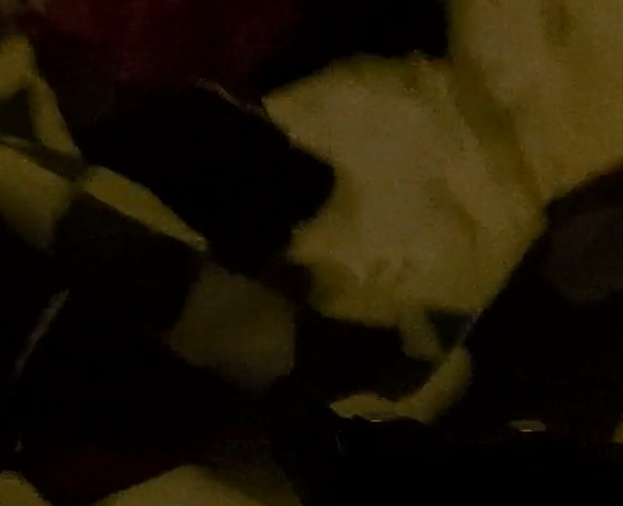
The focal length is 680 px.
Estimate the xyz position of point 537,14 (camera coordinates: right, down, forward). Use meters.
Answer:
(0.186, -0.182, 0.500)

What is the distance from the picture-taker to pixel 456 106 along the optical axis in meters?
0.452

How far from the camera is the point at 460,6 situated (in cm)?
53.1

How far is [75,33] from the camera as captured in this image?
0.481m

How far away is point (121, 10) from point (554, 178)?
0.333 meters

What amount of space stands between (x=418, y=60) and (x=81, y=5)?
0.265 metres

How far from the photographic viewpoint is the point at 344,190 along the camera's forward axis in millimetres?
388

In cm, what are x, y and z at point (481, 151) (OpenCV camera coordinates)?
(10.6, -6.0, 41.2)

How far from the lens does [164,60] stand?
483 mm

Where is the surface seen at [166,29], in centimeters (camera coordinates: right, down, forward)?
(-10.3, -16.5, 48.0)

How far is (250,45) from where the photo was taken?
0.489 meters

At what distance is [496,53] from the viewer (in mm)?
473

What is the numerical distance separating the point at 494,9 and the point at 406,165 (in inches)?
7.91

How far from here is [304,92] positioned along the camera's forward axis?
18.62 inches

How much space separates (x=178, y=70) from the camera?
0.485 metres
